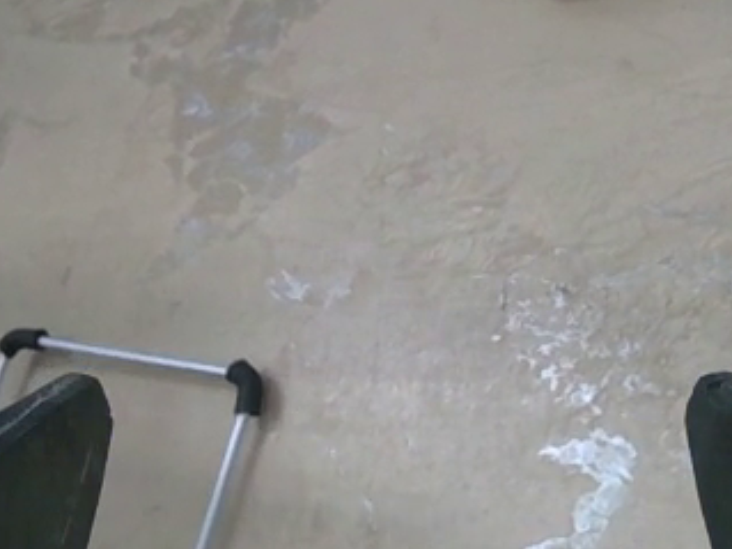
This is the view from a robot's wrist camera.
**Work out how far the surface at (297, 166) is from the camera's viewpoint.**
18.1 in

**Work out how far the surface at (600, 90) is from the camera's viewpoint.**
15.6 in

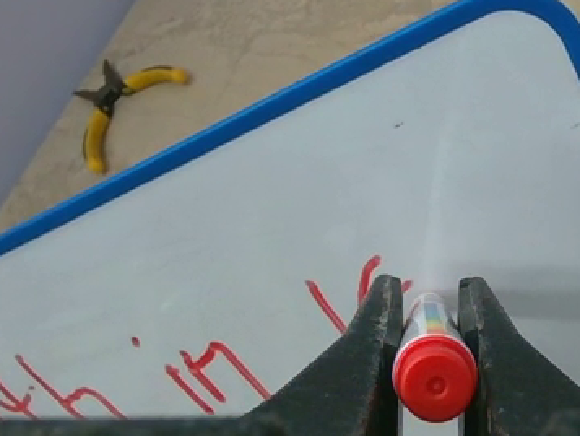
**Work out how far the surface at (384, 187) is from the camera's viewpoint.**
7.6 in

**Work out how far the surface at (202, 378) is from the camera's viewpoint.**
9.7 in

